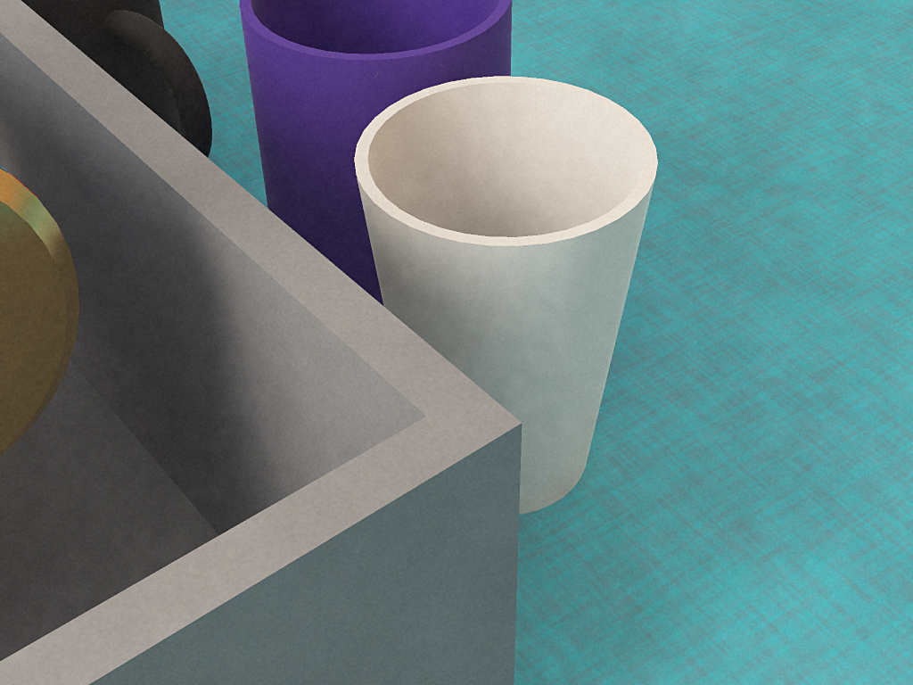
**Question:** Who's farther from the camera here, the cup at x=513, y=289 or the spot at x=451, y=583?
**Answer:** cup at x=513, y=289

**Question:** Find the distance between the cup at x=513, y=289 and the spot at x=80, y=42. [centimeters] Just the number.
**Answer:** 19.7

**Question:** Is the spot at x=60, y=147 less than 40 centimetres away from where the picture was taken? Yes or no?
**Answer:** Yes.

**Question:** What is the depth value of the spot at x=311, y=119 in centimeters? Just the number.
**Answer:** 32.0

